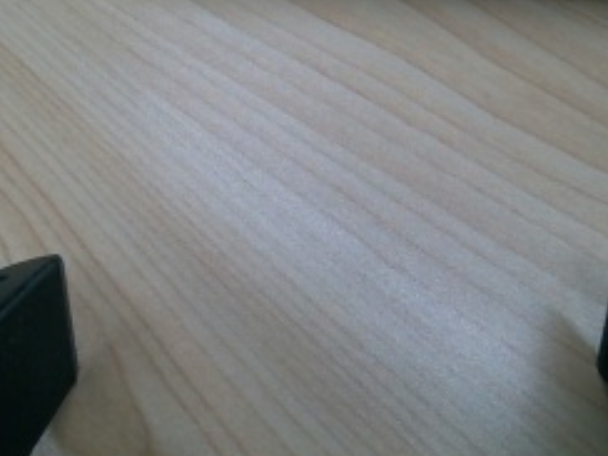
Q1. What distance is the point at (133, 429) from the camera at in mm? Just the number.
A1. 89

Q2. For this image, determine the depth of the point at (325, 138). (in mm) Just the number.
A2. 120

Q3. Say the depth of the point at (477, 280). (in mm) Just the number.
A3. 106

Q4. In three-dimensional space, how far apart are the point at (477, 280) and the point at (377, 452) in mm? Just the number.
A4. 38

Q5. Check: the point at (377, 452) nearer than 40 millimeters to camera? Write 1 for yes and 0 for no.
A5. 0

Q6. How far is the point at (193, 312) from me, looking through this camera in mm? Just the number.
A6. 101

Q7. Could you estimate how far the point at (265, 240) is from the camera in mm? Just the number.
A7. 108

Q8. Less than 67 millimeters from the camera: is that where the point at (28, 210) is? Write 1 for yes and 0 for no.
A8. 0

